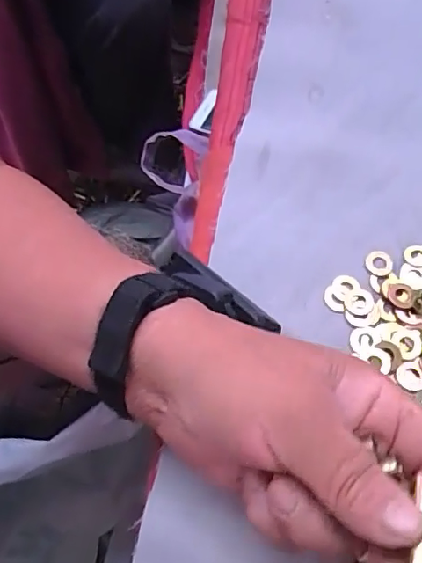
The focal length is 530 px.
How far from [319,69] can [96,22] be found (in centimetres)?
43.9

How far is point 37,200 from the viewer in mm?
312

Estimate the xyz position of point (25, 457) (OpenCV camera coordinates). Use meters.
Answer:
(-0.118, 0.113, 0.356)

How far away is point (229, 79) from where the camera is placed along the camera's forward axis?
1.249ft

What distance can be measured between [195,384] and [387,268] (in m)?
0.151

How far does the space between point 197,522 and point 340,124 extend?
0.252 meters

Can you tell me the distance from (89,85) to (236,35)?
1.456ft

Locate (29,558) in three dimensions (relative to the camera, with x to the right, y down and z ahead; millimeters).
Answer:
(-174, 268, 541)

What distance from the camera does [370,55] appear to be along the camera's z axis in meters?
0.363

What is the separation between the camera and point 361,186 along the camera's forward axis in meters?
0.323

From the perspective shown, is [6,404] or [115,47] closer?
[6,404]

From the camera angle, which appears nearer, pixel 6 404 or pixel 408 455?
pixel 408 455

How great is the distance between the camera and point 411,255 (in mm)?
305

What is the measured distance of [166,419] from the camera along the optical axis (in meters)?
0.221

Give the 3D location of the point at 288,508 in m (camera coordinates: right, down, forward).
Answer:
(0.029, 0.083, 0.196)

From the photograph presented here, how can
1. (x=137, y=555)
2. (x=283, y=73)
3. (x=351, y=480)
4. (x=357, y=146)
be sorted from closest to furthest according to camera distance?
(x=351, y=480) < (x=137, y=555) < (x=357, y=146) < (x=283, y=73)

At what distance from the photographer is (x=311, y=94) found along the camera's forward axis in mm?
357

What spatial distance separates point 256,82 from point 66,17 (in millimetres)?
439

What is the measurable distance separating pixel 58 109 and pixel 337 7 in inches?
21.80

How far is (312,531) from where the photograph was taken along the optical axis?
0.634ft

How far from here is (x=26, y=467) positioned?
14.03 inches

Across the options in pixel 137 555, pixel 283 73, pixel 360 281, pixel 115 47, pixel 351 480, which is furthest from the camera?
pixel 115 47

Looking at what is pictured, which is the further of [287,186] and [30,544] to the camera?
[30,544]
